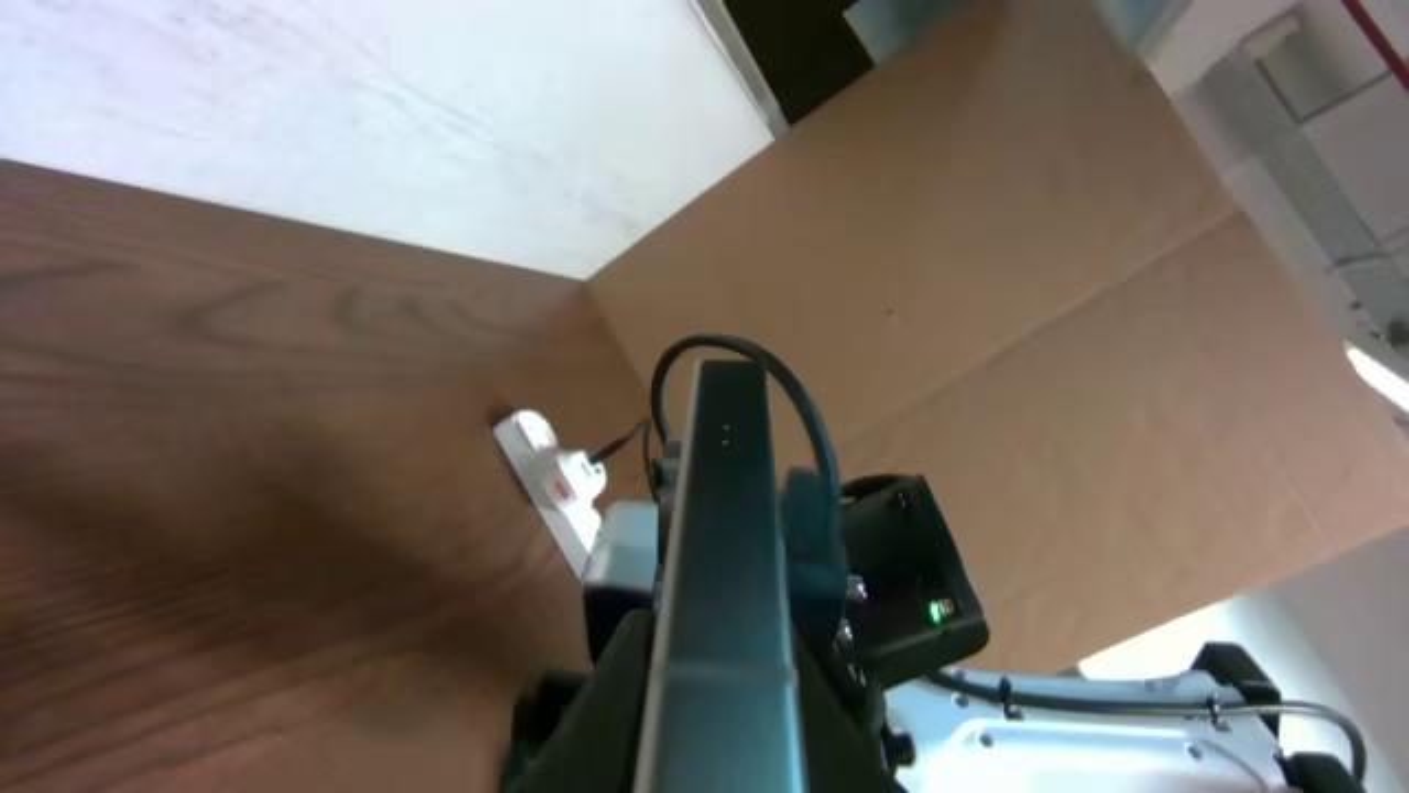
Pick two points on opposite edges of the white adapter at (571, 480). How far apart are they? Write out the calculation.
Real size ~ 7.0 cm
Opposite edges: (532, 503), (599, 464)
Apparent size = sqrt((599 - 532)**2 + (503 - 464)**2) = 78 px
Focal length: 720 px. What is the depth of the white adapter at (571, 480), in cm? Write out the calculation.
Depth = focal length * real size / apparent size = 720 * 7.0 / 78 = 64.6 cm
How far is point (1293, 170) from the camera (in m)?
2.70
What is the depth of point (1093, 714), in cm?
31.5
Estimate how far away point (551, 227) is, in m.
0.87
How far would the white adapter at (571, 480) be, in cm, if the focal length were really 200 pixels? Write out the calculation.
Depth = focal length * real size / apparent size = 200 * 7.0 / 78 = 17.9 cm
